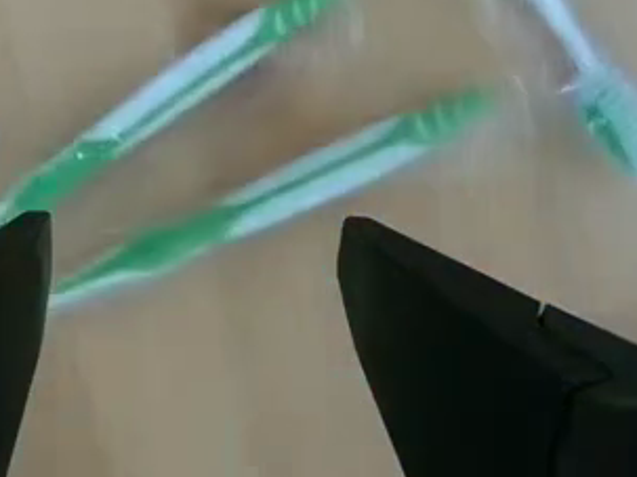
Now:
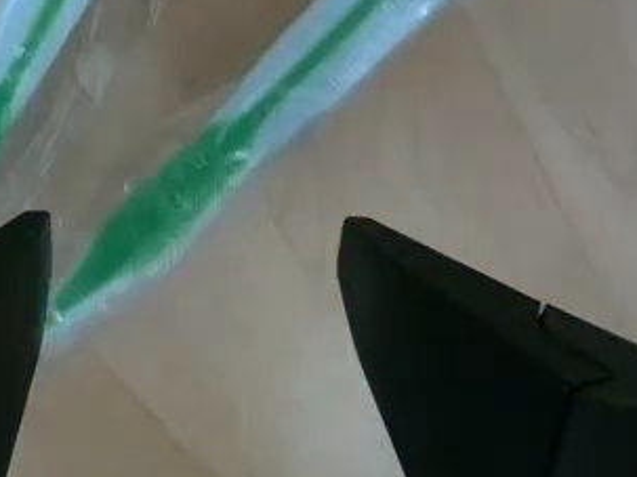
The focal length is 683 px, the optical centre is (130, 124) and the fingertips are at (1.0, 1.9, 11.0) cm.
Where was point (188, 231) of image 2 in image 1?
[180, 259]
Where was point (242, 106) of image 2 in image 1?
[241, 199]
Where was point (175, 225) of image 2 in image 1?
[171, 253]
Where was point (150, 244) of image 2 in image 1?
[146, 260]
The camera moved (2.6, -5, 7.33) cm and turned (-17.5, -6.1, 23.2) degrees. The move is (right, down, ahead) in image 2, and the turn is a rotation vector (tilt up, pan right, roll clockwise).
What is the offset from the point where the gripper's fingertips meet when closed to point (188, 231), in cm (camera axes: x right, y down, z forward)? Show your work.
Match in image 1: (180, 259)
Lens distortion: small
Corrected for the turn = (180, 259) rotated by (17.5, 6.1, -23.2) degrees = (260, 9)
Parallax in y = 9 − 231 = -222 px
Pixels from centre = 9 − 124 = -115 px
Depth = (focal length × move down − pixels from centre × move ahead) / parallax = (683 × (-5) − (-115) × 7.33) / (-222) = (-3415 − (-842.95)) / (-222) = -2572.05 / (-222) = 11.6 cm
Right of the camera = (x − centre x) × depth / focal length = (188 − 130) × 11.6 / 683 = 1.0 cm
Down from the camera = (y − centre y) × depth / focal length = (231 − 124) × 11.6 / 683 = 1.8 cm
From the fingertips = (right, down, depth) − fingertips = (1.0, 1.8, 11.6) − (1.0, 1.9, 11.0) = (0.0, -0.1, 0.6) cm
Between the fingers? maybe
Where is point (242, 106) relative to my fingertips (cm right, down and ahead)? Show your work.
Match in image 1: (241, 199)
Lens distortion: small
Corrected for the turn = (241, 199) rotated by (17.5, 6.1, -23.2) degrees = (298, -75)
Parallax in y = -75 − 106 = -181 px
Pixels from centre = -75 − 124 = -199 px
Depth = (focal length × move down − pixels from centre × move ahead) / parallax = (683 × (-5) − (-199) × 7.33) / (-181) = (-3415 − (-1458.67)) / (-181) = -1956.33 / (-181) = 10.8 cm
Right of the camera = (x − centre x) × depth / focal length = (242 − 130) × 10.8 / 683 = 1.8 cm
Down from the camera = (y − centre y) × depth / focal length = (106 − 124) × 10.8 / 683 = -0.3 cm
From the fingertips = (right, down, depth) − fingertips = (1.8, -0.3, 10.8) − (1.0, 1.9, 11.0) = (0.8, -2.2, -0.2) cm
Between the fingers? no
